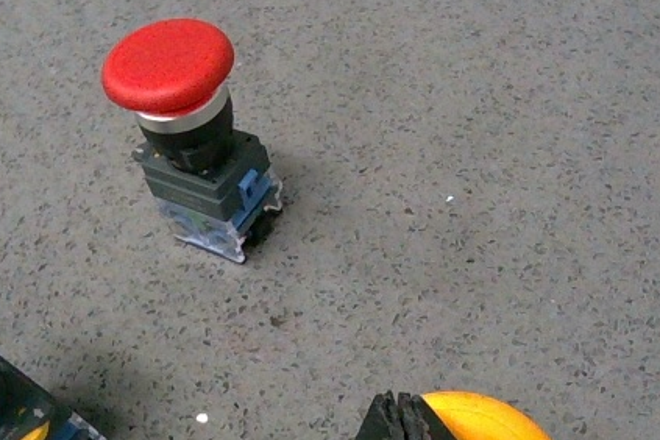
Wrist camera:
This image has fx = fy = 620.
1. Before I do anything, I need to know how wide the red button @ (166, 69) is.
35 millimeters
